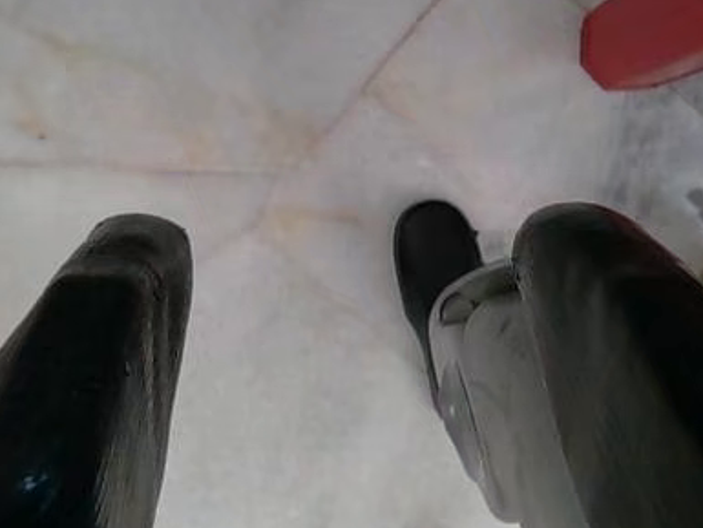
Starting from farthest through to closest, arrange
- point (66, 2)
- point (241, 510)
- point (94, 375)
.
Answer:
point (241, 510), point (66, 2), point (94, 375)

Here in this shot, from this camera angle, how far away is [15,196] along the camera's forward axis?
24.72 inches

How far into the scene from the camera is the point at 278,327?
2.127 feet

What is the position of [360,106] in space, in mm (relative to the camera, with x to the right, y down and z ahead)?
(7, -134, 625)

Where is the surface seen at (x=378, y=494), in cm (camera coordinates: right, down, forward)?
(2.3, 20.0, 66.8)

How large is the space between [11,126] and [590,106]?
1.631ft

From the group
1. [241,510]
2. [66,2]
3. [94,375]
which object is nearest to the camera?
[94,375]

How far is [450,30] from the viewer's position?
0.617 metres

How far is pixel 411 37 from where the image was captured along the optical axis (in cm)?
61.7

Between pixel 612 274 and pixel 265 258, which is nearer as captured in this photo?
pixel 612 274

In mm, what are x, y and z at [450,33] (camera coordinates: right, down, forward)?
(83, -194, 618)

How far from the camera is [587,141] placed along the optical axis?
2.079 feet

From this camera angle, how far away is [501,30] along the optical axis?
24.33 inches

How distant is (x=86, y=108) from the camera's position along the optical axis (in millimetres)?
619

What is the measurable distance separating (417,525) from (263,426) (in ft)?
0.523

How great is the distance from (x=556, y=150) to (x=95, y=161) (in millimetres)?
395

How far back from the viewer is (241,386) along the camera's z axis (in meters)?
0.654

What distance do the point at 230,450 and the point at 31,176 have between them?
296 mm

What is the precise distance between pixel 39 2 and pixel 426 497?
54.5 centimetres

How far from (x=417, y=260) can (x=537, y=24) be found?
0.734 feet

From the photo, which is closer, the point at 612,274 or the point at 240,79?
the point at 612,274

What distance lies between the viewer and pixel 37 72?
24.17 inches
